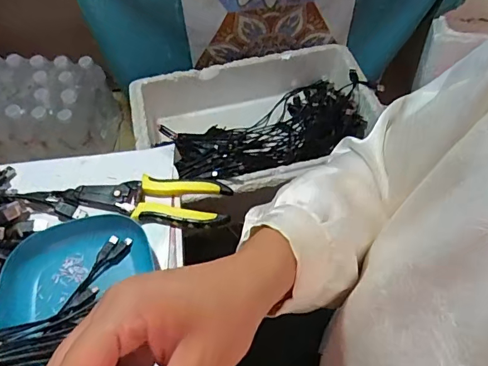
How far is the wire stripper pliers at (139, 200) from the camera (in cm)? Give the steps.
Edges: (67, 197), (215, 212)
True size parallel to the image plane ~ 16.5 cm
Apparent size = sqrt((215 - 67)**2 + (212 - 197)**2) = 149 px
Focal length ~ 440 px
Depth = focal length * true size / apparent size = 440 * 16.5 / 149 = 48.7 cm
